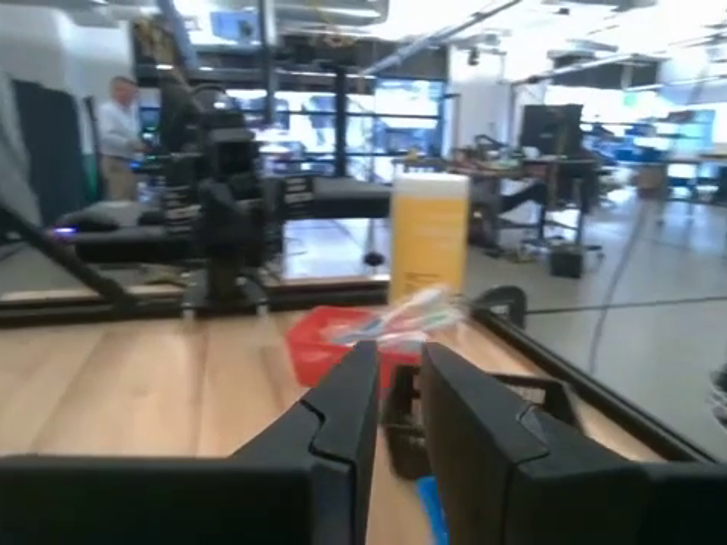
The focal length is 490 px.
Can you tell how far the point at (158, 227) is from the camera in cm? Format: JSON
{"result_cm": 105}

At what distance from the camera does the point at (346, 93) appear in cm? Format: JSON
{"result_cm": 155}

What's the depth of the point at (21, 421) in this frame in cm? Format: JSON
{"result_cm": 45}

